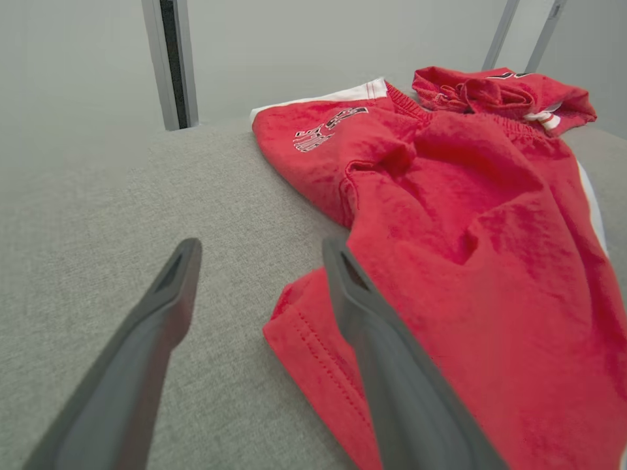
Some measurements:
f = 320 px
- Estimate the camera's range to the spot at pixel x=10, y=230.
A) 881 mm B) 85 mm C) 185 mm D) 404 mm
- C) 185 mm
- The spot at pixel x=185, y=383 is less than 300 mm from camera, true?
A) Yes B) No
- A) Yes
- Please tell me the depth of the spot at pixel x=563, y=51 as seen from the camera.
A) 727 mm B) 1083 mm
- B) 1083 mm
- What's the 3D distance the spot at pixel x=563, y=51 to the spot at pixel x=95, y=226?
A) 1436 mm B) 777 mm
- A) 1436 mm
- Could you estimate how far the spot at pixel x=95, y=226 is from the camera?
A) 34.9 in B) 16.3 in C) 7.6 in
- C) 7.6 in
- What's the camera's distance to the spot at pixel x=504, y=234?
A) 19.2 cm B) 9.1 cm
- A) 19.2 cm
